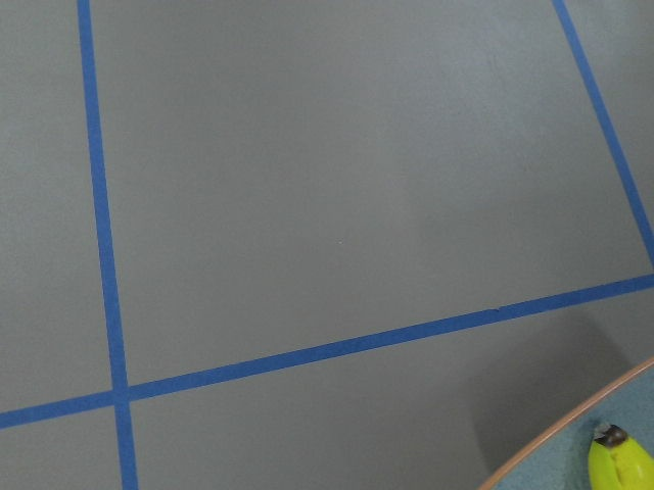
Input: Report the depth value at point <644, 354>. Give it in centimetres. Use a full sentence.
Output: Point <644, 354> appears at a camera distance of 34.3 cm.
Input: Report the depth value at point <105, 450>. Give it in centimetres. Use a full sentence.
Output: Point <105, 450> appears at a camera distance of 31.2 cm.
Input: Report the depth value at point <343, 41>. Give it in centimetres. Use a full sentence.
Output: Point <343, 41> appears at a camera distance of 39.3 cm.
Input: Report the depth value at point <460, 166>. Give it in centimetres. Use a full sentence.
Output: Point <460, 166> appears at a camera distance of 37.2 cm.
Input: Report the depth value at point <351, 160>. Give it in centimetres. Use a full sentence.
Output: Point <351, 160> appears at a camera distance of 36.9 cm.
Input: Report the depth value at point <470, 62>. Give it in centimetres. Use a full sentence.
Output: Point <470, 62> appears at a camera distance of 39.4 cm.
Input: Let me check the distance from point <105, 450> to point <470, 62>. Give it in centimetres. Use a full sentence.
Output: Taking depth into account, point <105, 450> and point <470, 62> are 40.0 cm apart.
